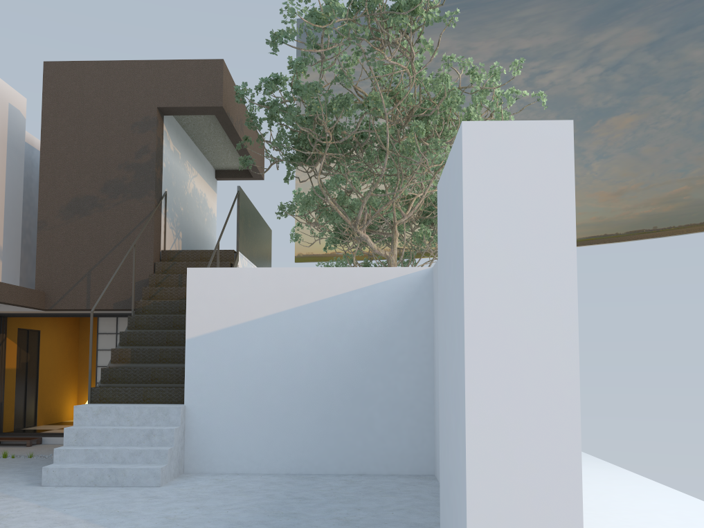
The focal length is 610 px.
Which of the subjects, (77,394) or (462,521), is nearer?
(462,521)

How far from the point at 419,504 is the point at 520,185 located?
10.7 ft

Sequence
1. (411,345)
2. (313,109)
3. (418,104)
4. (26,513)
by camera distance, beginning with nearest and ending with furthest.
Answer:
(26,513) < (411,345) < (313,109) < (418,104)

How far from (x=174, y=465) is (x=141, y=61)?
20.5 feet

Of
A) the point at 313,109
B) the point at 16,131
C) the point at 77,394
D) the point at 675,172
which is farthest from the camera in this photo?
the point at 675,172

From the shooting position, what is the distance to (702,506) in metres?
8.10

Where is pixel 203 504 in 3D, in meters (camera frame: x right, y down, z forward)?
(-1.25, 2.02, 4.98)

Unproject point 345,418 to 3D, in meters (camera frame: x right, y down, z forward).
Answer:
(-0.07, 1.67, 6.48)

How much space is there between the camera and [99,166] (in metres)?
9.27

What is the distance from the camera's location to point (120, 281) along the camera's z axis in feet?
29.4

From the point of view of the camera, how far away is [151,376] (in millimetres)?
7028

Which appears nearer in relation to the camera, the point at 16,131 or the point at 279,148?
the point at 279,148

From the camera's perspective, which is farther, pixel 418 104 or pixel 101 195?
pixel 101 195

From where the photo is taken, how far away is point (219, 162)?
12.4 metres

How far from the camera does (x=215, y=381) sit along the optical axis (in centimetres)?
658

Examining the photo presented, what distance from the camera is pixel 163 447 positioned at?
6.07 m

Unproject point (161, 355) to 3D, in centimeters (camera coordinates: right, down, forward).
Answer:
(-231, 111, 733)

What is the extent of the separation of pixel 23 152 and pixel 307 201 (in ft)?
16.7

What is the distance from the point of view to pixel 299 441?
6.45 m

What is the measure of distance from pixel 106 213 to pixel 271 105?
10.0 ft

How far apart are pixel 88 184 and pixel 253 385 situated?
462cm

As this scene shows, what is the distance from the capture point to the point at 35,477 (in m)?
6.19

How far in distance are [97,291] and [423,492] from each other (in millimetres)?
5865
